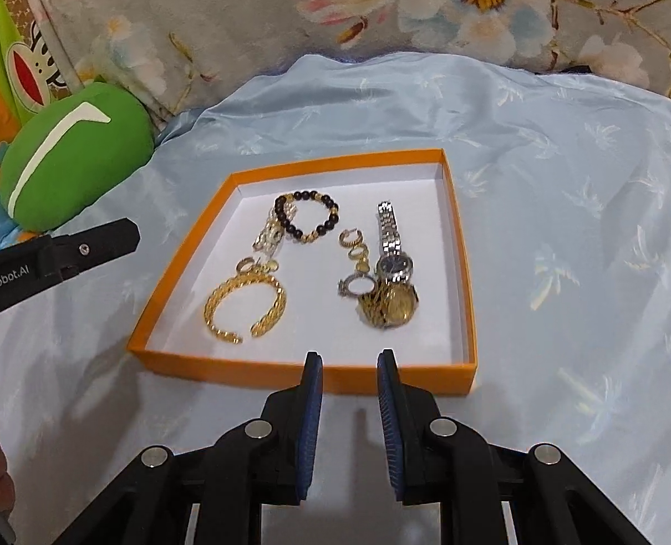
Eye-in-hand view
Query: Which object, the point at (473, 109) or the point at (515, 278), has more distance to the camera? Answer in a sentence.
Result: The point at (473, 109) is the more distant one.
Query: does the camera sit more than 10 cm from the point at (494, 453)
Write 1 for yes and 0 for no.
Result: 0
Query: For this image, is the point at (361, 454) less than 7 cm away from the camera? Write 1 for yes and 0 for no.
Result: 0
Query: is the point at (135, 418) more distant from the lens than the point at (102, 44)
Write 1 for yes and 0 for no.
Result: 0
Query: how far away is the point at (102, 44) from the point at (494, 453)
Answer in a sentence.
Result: My estimate is 77.6 cm.
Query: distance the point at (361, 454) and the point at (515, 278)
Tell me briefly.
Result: ~14.4 cm
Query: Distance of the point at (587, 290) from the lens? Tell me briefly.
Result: About 17.8 cm from the camera.
